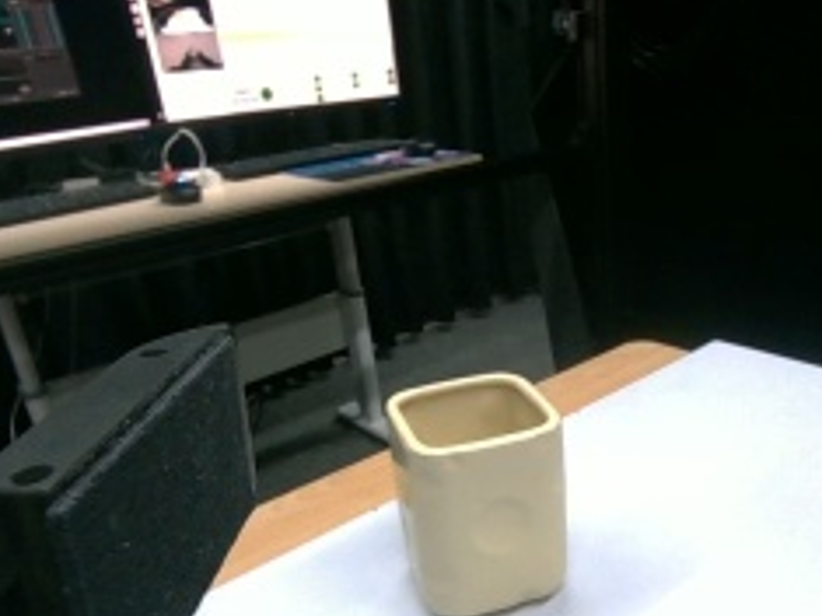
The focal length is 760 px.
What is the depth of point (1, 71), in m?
1.33
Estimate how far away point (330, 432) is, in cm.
207.6
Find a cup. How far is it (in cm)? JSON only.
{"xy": [480, 498], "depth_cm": 37.4}
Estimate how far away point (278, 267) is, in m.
2.22
